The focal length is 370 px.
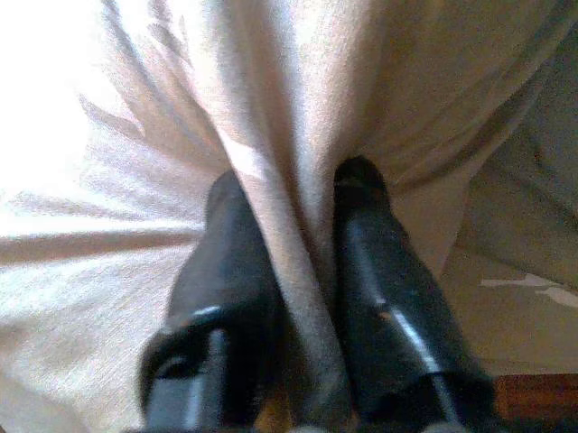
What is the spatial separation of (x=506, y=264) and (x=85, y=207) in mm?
156

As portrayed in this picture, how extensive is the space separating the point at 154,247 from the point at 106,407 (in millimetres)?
43

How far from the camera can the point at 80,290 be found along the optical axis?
9.5cm

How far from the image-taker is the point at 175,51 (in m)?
0.084

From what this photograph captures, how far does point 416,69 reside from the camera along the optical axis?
0.077 metres

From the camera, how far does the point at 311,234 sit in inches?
2.45

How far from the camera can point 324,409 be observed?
0.056 meters

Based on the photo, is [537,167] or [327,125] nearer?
[327,125]

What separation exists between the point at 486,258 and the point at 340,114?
4.60 inches

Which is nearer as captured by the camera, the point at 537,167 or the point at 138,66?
the point at 138,66

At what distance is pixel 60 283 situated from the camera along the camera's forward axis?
96 mm

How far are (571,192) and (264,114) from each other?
5.26 inches

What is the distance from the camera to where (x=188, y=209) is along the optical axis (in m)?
0.096

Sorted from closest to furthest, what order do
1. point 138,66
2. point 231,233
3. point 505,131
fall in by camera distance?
1. point 231,233
2. point 138,66
3. point 505,131

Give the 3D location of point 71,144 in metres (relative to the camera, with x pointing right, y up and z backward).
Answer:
(-0.061, 0.019, -0.100)

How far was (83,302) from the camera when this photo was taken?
0.094 m

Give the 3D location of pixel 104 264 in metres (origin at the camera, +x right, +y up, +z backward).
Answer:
(-0.050, -0.014, -0.097)

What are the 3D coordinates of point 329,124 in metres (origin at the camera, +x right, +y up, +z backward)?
(0.007, 0.016, -0.063)

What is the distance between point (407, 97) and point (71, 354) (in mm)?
106

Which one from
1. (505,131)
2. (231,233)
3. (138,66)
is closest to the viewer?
(231,233)

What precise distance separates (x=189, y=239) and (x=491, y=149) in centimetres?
10.6

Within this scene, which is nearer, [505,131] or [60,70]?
[60,70]

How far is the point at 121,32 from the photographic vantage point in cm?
8.9
